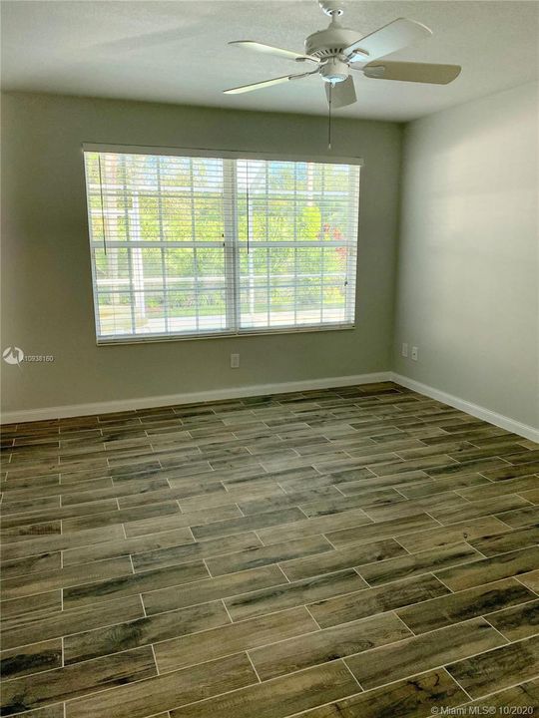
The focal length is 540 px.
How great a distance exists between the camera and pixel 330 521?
8.99 ft

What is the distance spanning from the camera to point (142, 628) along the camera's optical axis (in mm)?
1993

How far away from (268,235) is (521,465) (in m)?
2.65

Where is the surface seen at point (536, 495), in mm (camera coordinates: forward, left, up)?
(2982, -1475, -752)

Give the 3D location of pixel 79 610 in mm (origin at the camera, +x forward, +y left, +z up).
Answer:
(2096, 738, -978)

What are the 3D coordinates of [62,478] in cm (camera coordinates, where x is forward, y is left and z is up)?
(323, 124, -71)

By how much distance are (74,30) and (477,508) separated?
3115 mm

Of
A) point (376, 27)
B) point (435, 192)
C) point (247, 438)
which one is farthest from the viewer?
point (435, 192)

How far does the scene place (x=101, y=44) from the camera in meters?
2.76

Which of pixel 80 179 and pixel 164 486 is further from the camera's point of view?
pixel 80 179

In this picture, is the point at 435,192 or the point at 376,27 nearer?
the point at 376,27

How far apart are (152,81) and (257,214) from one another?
54.7 inches

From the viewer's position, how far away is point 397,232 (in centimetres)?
509

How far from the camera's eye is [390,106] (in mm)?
4184

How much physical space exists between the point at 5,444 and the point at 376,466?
2527 millimetres

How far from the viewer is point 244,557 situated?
95.7 inches

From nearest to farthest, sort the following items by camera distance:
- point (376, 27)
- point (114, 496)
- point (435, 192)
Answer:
point (376, 27), point (114, 496), point (435, 192)

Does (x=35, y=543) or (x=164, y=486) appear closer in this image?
(x=35, y=543)

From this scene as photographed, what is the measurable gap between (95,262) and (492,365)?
3144 millimetres

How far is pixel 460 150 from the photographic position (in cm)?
424

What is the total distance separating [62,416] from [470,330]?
3307mm

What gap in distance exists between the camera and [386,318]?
5.23m

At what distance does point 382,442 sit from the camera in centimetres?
377
